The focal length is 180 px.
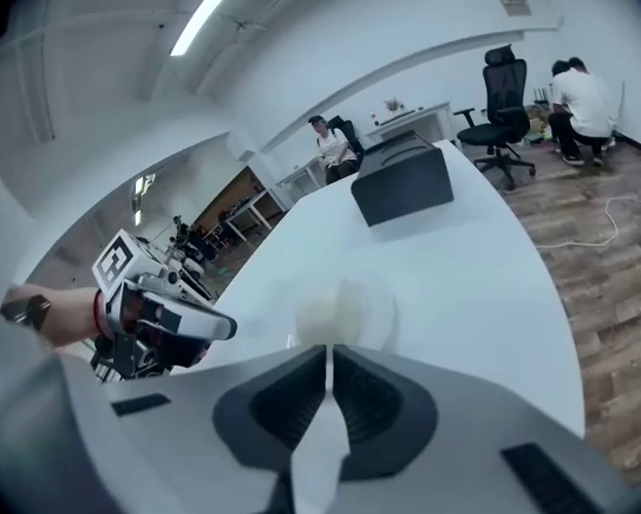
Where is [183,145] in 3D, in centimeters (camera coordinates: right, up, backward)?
(-190.3, 152.9, -190.8)

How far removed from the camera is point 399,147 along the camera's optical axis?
0.286 metres

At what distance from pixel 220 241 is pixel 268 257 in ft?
13.455

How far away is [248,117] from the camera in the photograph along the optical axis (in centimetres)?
226.8

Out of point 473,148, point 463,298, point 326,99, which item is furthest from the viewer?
point 326,99

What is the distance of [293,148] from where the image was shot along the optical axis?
2471 mm

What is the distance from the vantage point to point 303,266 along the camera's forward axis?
0.308m

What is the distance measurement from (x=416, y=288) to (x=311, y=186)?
114.87 inches

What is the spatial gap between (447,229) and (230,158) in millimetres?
3575

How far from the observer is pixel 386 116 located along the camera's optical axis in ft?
5.925

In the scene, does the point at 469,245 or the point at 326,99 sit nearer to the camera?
the point at 469,245

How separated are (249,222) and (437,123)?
12.049 ft

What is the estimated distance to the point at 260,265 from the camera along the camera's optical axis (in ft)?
1.393

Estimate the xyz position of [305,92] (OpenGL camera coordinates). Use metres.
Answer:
(-0.218, 2.154, -1.866)

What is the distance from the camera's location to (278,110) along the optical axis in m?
2.110

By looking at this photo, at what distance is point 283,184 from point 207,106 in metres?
1.855

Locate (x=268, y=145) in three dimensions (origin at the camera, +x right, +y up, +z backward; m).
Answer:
(-0.833, 1.759, -2.533)

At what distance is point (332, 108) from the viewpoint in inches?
77.74

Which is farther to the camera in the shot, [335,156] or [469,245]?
[335,156]

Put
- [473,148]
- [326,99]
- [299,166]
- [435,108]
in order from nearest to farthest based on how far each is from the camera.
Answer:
[435,108], [473,148], [326,99], [299,166]

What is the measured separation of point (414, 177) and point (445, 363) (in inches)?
8.32

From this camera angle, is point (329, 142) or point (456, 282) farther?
point (329, 142)

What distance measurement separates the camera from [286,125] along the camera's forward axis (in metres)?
2.236
